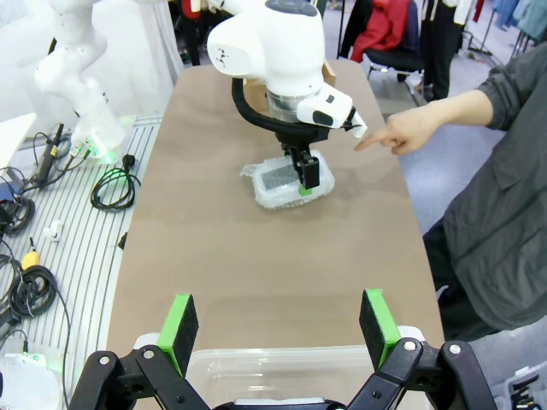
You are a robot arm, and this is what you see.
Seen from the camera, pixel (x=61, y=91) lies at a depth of 0.672 m.
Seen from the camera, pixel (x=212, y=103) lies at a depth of 0.829 m.
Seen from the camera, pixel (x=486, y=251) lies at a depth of 0.550 m.
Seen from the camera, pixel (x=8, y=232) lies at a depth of 0.750 m.
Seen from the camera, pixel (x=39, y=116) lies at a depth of 1.875 m.
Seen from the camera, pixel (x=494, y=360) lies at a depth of 1.152 m.
